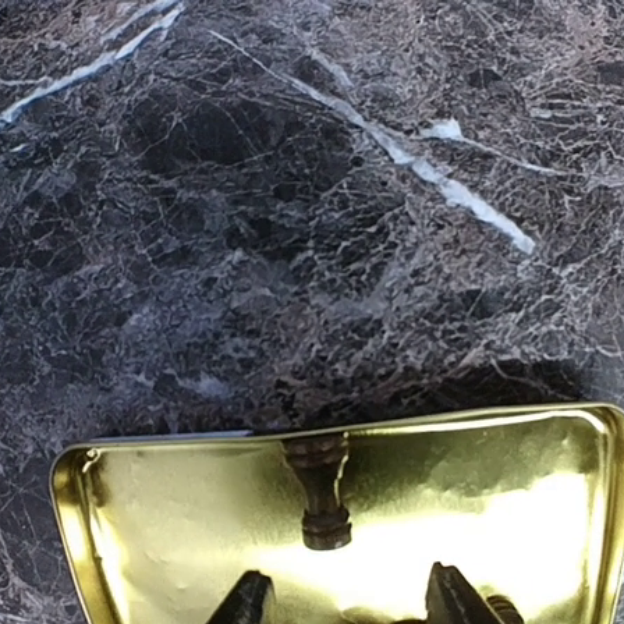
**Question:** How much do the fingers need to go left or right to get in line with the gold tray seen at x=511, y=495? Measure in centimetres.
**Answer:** Right: 4.8 centimetres.

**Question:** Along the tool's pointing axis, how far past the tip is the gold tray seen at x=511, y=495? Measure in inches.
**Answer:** 1.5 inches.

